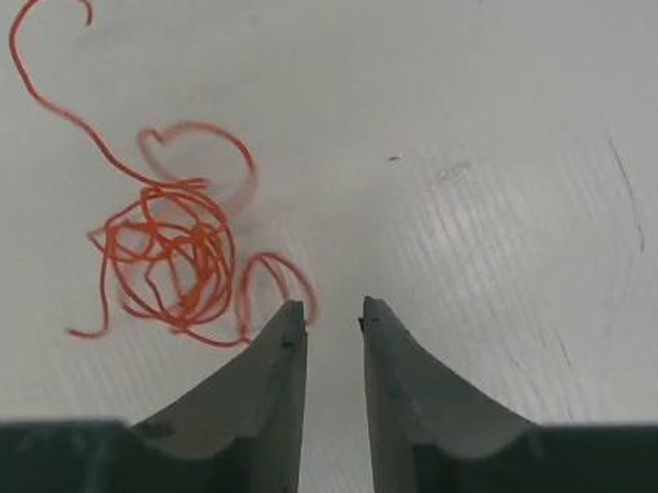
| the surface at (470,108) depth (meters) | 0.25 |
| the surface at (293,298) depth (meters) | 0.25 |
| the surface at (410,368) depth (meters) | 0.10 |
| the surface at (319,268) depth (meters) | 0.25 |
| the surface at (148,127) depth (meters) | 0.26 |
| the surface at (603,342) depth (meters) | 0.24 |
